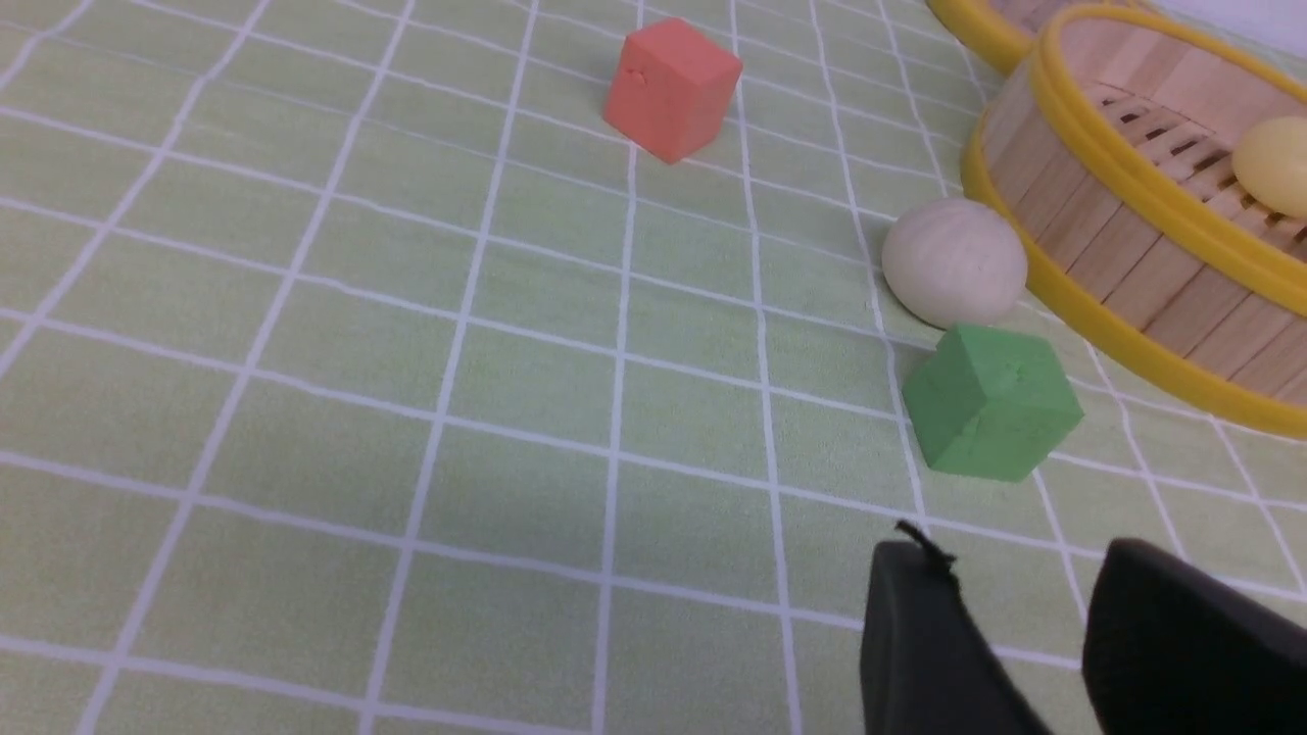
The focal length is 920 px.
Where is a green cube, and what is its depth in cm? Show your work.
Pixel: (996, 411)
Opposite edges: (927, 463), (1047, 343)
Span in pixels = sqrt((1047 - 927)**2 + (463 - 343)**2) = 170 px
Actual span ~ 5.4 cm
Depth = focal length * actual span / span in pixels = 920 * 5.4 / 170 = 29.2 cm
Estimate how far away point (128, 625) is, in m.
0.188
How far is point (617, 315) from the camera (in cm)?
29.4
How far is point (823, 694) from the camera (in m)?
0.231
